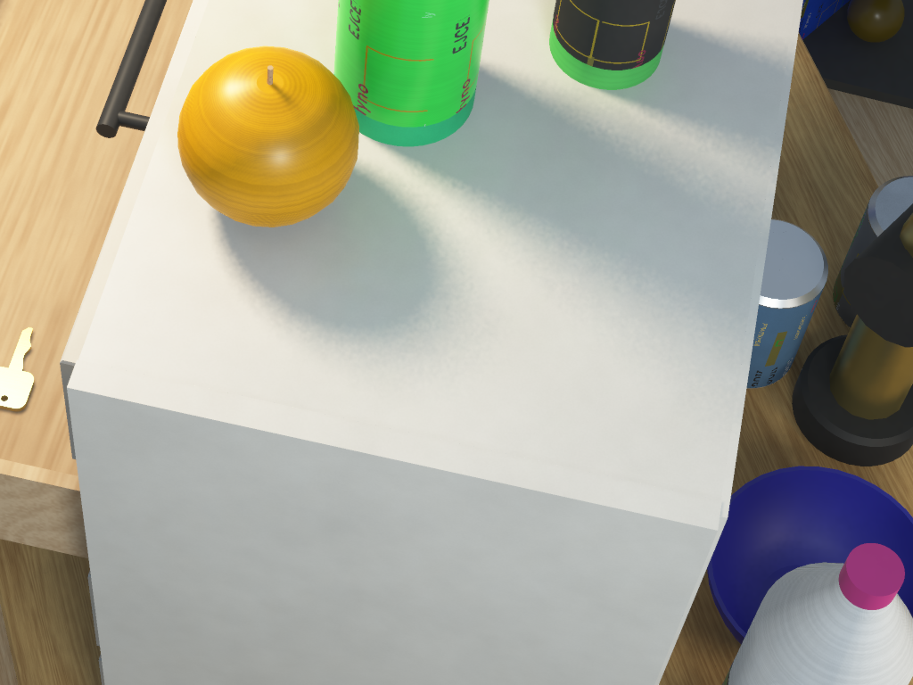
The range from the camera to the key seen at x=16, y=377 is 115.8 centimeters.
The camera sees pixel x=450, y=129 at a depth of 100.8 centimeters.
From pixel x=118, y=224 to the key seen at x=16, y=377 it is 20.5 centimeters.
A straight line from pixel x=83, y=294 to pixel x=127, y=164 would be 9.7 centimeters long.
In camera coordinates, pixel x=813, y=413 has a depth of 143.4 centimeters.
